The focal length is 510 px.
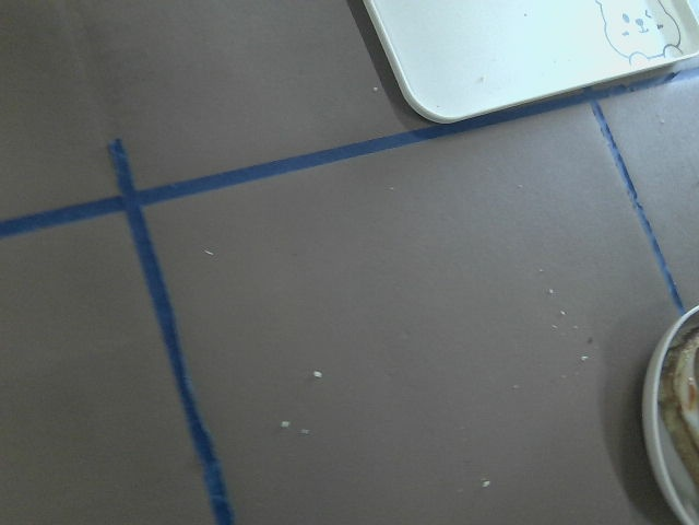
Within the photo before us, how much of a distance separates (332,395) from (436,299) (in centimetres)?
10.1

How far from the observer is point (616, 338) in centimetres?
41.1

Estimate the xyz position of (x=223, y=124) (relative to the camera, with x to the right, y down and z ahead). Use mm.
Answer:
(-82, -92, 331)

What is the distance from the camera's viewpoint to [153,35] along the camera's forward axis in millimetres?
327

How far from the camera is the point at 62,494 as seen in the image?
255 millimetres

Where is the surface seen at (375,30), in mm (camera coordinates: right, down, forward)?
(19, -182, 392)

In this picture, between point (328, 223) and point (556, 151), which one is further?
point (556, 151)

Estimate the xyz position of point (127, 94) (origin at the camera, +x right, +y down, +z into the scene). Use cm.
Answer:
(-13.7, -10.5, 31.3)

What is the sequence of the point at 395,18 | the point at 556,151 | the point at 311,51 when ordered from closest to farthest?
1. the point at 311,51
2. the point at 395,18
3. the point at 556,151

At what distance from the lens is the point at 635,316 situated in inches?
16.70

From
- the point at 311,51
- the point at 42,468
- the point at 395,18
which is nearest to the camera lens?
the point at 42,468

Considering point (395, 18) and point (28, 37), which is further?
point (395, 18)

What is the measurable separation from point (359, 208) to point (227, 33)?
149 millimetres

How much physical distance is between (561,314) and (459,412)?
0.12 m

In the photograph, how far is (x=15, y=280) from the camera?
26.9cm

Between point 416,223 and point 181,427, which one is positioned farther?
point 416,223

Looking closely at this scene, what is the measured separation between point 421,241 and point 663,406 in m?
0.22

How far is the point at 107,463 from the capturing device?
10.45 inches

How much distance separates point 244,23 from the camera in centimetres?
35.3

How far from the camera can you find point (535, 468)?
357 mm

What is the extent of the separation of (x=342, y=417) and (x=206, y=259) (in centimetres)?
12.8

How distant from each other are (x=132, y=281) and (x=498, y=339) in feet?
0.82

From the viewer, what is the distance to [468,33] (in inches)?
16.68
